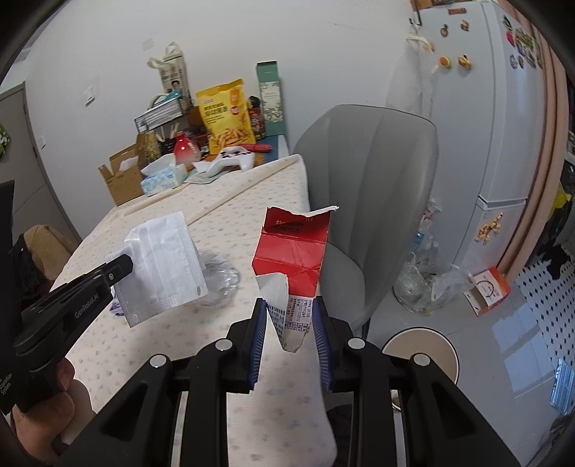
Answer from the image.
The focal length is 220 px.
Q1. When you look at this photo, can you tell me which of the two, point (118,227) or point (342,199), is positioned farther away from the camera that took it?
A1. Point (342,199).

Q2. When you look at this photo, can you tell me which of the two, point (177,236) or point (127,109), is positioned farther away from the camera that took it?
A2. Point (127,109).

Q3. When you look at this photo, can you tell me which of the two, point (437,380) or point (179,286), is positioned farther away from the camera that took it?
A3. Point (179,286).

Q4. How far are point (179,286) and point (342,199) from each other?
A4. 568 mm.

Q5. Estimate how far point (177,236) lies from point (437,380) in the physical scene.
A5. 232 mm.

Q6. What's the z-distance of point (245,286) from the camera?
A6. 291 mm.

